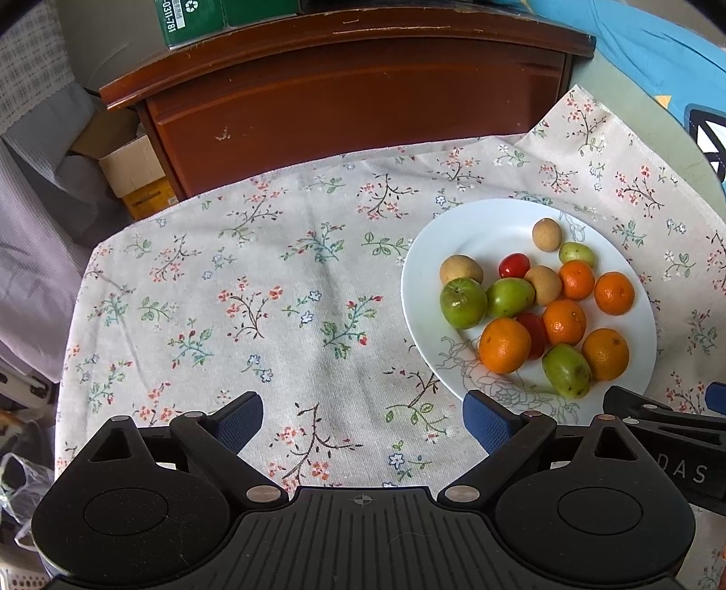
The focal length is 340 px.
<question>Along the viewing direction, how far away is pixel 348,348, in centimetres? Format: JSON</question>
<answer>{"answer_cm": 22.0}</answer>
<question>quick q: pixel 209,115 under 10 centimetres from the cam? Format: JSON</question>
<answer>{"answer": false}</answer>
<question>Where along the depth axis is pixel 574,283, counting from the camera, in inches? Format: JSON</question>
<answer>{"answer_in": 8.2}</answer>
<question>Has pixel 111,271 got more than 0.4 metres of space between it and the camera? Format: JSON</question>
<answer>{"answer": false}</answer>
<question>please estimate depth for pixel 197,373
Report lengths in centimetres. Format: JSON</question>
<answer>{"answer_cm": 21.6}</answer>
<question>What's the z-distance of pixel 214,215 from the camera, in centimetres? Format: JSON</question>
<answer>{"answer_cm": 30.2}</answer>
